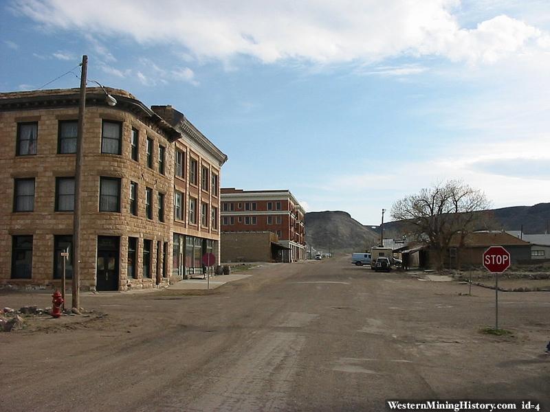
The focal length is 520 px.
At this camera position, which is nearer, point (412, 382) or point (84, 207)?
point (412, 382)

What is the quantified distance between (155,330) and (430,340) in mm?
7195

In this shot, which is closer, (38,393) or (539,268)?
(38,393)

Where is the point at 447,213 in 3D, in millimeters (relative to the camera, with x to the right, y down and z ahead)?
(18155, 833, 55188)

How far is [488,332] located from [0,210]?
88.3 ft

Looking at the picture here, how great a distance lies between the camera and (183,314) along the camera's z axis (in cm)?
1825

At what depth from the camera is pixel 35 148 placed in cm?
3022

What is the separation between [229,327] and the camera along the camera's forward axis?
1474 cm

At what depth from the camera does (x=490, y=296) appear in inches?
1046

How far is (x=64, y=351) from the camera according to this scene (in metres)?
10.9

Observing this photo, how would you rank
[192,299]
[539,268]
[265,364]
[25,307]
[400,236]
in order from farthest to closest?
[400,236], [539,268], [192,299], [25,307], [265,364]

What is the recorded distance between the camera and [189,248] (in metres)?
43.6

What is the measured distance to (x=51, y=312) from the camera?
17.2 m

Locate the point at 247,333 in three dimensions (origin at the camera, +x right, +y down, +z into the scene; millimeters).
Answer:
(-722, 3306, 13570)

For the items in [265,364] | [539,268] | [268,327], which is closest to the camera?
[265,364]

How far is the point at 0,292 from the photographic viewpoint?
92.8ft

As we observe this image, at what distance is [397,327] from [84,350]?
8.54 metres

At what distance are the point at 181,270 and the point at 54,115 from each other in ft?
53.3

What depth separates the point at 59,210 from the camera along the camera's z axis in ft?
96.5

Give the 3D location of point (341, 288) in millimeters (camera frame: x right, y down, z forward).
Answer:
(4032, 5034, 31812)

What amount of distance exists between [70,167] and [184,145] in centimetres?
1270

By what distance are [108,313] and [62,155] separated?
47.0ft

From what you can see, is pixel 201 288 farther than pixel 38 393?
Yes
